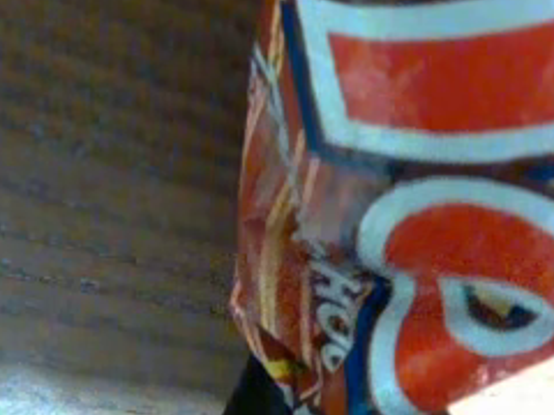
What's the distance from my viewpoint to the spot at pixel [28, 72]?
7 cm.

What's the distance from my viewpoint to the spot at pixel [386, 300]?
6 cm.

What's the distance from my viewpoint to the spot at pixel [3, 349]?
9 cm.

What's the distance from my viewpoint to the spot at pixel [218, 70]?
8 cm.

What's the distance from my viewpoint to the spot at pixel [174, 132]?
8 cm.

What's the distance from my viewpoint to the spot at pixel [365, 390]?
7 cm.

